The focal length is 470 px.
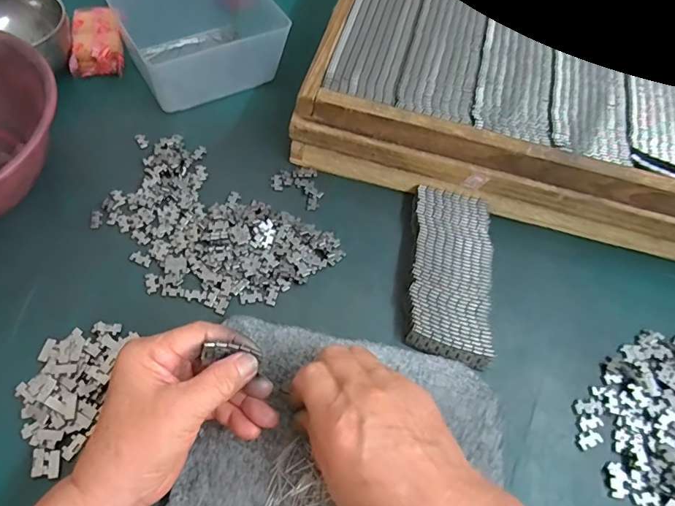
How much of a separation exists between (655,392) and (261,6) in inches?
20.29

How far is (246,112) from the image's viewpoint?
49.0 cm

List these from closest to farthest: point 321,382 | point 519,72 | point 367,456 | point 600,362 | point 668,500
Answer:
point 367,456
point 321,382
point 668,500
point 600,362
point 519,72

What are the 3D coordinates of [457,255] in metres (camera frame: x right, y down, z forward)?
(0.096, 0.003, 0.410)

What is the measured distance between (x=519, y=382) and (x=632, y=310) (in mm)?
132

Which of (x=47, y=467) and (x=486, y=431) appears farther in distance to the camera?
(x=486, y=431)

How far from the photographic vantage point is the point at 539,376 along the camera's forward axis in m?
0.377

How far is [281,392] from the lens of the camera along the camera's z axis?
330mm

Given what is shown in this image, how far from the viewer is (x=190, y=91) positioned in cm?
48.0

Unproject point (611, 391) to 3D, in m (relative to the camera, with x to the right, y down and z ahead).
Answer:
(0.200, 0.105, 0.382)

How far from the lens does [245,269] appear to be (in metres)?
0.378

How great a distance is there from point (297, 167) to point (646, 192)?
27.9cm

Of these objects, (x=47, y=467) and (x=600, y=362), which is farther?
(x=600, y=362)

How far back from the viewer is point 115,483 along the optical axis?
8.82 inches

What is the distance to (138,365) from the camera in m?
0.252

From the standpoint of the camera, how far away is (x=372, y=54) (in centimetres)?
43.5

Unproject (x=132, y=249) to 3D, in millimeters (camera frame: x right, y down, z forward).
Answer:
(-177, -3, 377)

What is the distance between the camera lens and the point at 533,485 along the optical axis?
332 millimetres

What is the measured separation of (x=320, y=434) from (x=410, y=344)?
13.9cm

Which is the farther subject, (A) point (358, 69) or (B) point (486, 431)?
(A) point (358, 69)

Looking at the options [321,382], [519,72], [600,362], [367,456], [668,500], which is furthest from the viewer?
[519,72]

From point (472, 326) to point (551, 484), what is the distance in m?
0.117

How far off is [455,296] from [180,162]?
273 mm
